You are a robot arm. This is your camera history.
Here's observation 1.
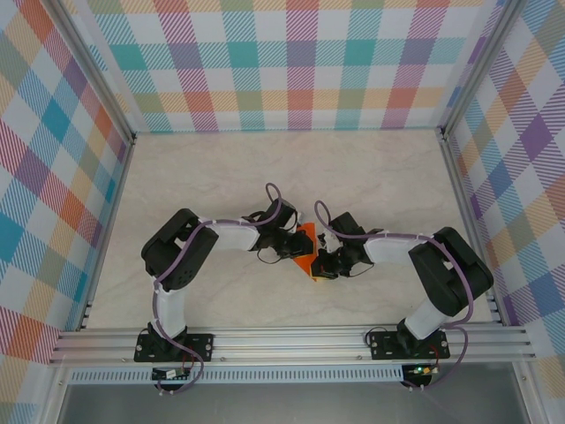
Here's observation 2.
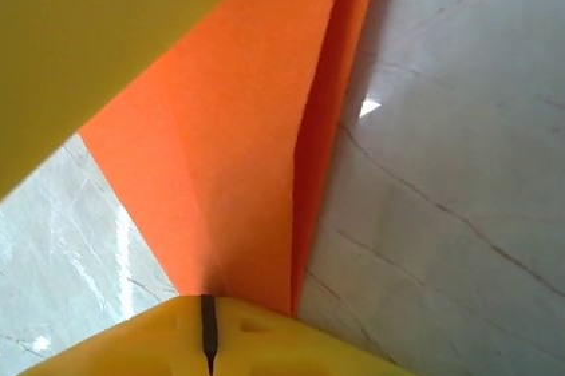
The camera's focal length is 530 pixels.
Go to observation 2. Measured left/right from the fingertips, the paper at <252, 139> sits 0.5 cm to the right.
